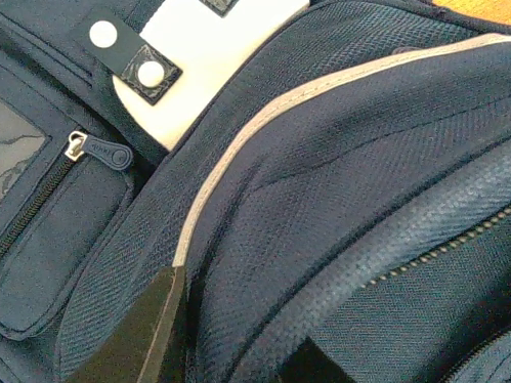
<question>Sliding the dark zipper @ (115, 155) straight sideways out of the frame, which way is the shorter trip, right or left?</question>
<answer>Left</answer>
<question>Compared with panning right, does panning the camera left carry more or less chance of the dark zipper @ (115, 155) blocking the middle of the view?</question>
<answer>More</answer>
